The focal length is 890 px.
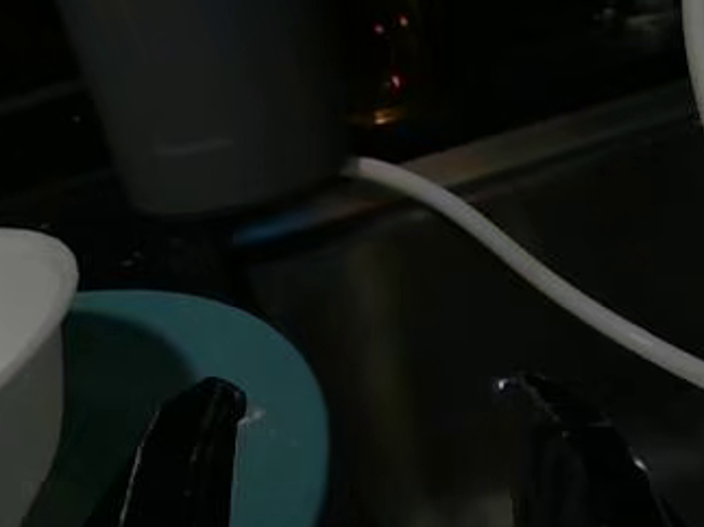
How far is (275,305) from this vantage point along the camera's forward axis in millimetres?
420

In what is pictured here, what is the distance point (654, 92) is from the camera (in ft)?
1.54

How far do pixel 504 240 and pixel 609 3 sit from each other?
0.642 ft

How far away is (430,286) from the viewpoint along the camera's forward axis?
16.86 inches

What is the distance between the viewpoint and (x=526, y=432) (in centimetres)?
9.9

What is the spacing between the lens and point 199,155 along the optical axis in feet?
1.26

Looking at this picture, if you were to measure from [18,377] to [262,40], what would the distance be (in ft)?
0.82

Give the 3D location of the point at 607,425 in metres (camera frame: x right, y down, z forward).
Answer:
(0.026, 0.016, 0.090)

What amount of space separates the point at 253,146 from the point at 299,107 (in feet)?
0.09

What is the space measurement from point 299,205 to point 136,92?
3.53 inches

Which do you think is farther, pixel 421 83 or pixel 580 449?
pixel 421 83

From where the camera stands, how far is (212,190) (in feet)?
1.28

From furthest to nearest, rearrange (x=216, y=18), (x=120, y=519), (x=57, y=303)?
(x=216, y=18)
(x=57, y=303)
(x=120, y=519)

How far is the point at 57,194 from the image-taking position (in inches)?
18.81

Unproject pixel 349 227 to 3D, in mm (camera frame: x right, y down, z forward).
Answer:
(-1, -17, 424)

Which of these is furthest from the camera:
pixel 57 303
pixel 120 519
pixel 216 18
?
pixel 216 18

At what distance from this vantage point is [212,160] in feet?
1.26

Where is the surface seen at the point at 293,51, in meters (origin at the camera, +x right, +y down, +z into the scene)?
(-0.025, -0.090, 0.382)

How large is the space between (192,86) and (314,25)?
0.195 feet

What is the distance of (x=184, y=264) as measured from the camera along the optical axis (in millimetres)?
381

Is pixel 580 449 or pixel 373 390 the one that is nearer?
pixel 580 449

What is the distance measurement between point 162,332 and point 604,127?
0.30 m
